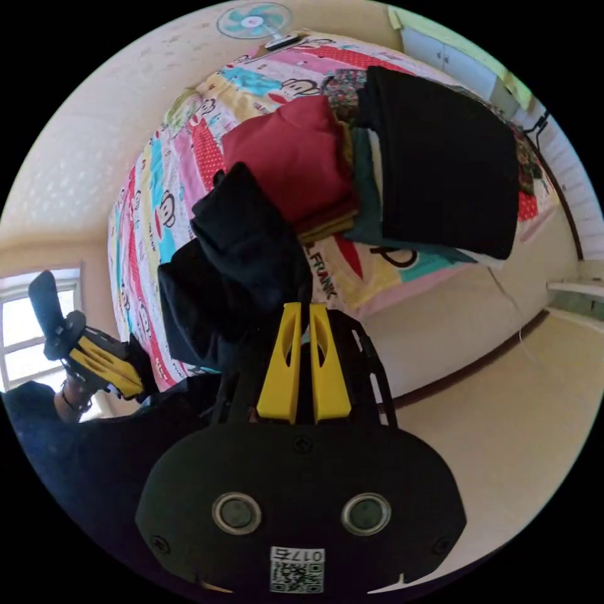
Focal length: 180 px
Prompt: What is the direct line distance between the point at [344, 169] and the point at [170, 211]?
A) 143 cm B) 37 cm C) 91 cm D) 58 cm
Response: D

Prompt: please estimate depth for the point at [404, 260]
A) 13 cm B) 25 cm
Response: B

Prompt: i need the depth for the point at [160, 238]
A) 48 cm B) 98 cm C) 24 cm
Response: A

